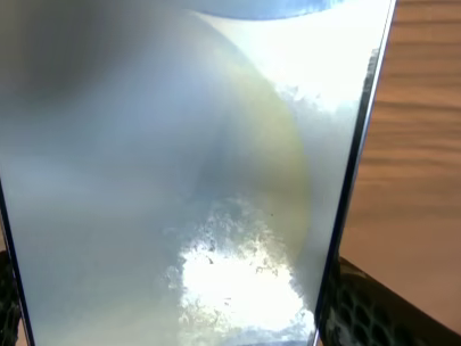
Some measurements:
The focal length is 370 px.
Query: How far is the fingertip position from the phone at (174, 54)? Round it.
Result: About 6 centimeters.
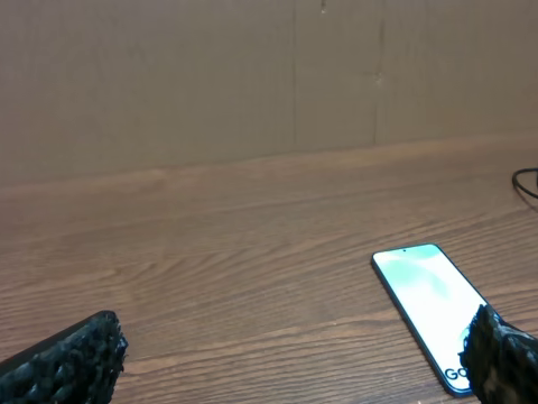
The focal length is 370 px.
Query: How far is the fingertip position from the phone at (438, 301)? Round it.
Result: About 26 centimeters.
